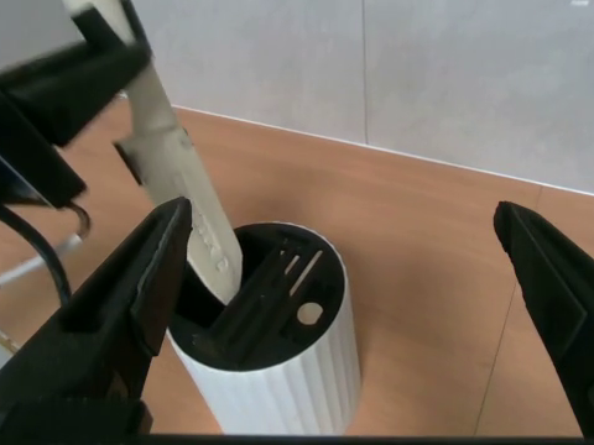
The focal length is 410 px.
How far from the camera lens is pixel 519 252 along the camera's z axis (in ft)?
0.357

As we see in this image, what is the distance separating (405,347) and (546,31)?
44.6 cm

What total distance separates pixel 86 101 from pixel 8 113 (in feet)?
0.123

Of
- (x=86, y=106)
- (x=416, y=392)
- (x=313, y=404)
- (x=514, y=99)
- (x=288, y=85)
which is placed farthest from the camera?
(x=288, y=85)

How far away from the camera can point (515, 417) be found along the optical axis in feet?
1.359

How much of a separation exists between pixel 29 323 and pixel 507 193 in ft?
2.504

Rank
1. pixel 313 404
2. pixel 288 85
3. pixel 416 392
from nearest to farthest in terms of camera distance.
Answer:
1. pixel 313 404
2. pixel 416 392
3. pixel 288 85

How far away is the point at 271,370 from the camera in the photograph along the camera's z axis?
27.3 cm

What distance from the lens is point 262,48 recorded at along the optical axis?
770 millimetres

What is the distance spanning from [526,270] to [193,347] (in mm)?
253

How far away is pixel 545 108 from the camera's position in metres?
0.571

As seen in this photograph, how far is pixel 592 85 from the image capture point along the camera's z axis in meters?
0.521

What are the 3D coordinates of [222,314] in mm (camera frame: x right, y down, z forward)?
(-57, 71, 317)

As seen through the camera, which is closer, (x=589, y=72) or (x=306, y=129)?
(x=589, y=72)

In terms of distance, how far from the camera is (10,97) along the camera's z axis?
0.628 feet

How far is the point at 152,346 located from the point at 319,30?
0.691 meters

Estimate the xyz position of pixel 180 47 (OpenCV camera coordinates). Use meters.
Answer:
(-0.251, -0.379, 0.889)

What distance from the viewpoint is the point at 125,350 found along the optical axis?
0.081m

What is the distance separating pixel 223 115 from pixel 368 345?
2.175 feet

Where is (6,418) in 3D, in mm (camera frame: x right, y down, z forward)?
(-42, 28, 61)

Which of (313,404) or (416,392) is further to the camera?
(416,392)

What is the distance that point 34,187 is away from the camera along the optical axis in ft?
0.644

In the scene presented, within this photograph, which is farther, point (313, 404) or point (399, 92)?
point (399, 92)
